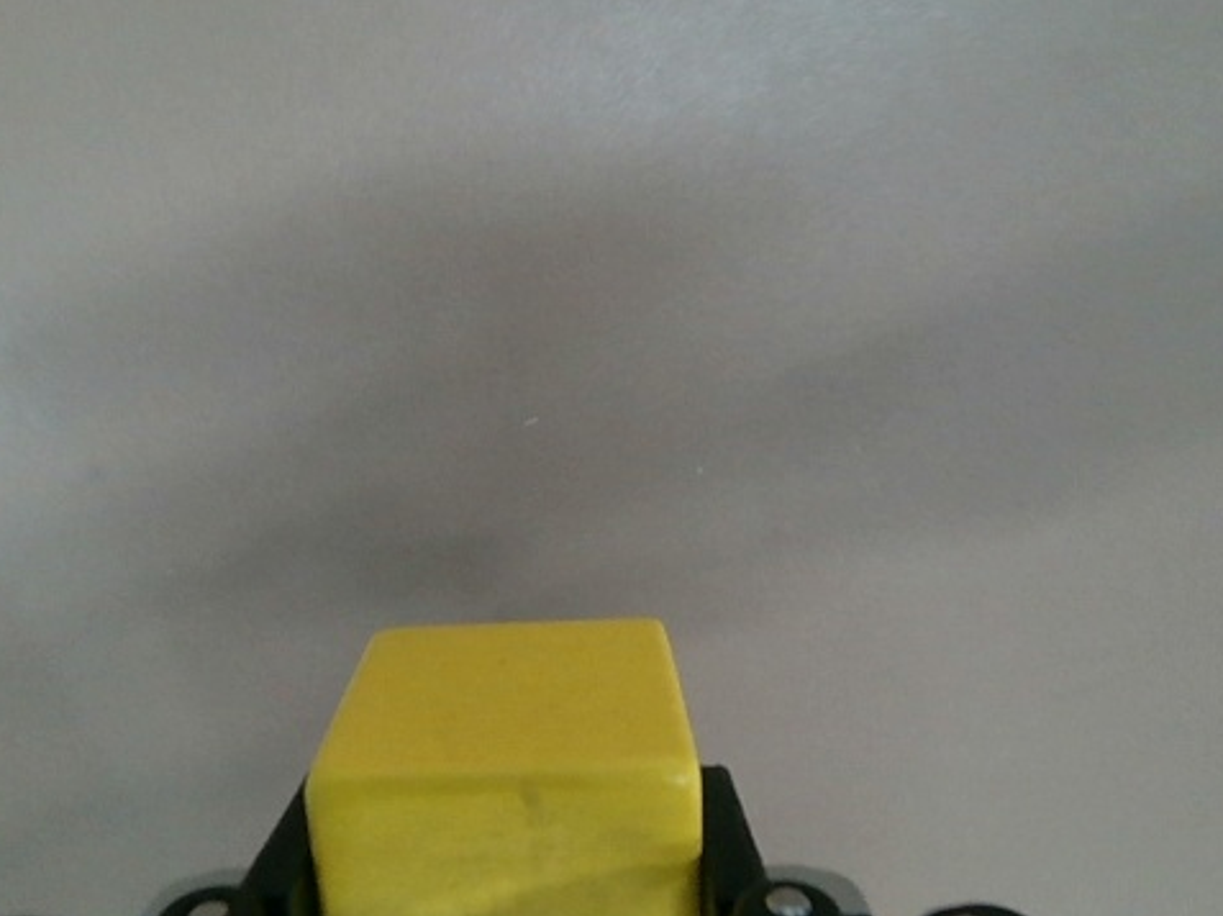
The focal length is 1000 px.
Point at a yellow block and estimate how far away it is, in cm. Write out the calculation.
Pixel: (503, 786)
Opposite edges: (313, 851), (700, 838)
Span in the image = √((700 - 313)² + (851 - 838)²) = 387 px
Physical span ≈ 4.8 cm
Distance from the camera = focal length × physical span / span in the image = 1000 × 4.8 / 387 = 12.4 cm
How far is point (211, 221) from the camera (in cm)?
24.7
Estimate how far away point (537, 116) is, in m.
0.238
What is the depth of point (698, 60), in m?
0.233
